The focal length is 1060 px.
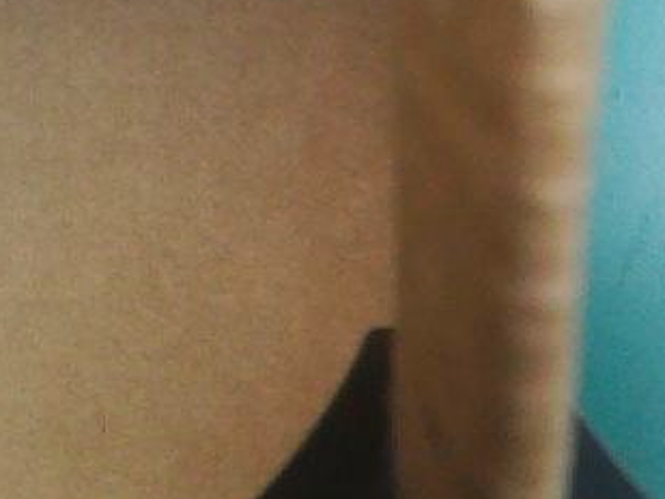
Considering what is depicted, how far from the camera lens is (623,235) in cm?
30.1

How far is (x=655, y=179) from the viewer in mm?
301

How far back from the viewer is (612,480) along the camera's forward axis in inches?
3.39

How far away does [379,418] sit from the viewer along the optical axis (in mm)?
98

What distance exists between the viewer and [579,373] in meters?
0.30
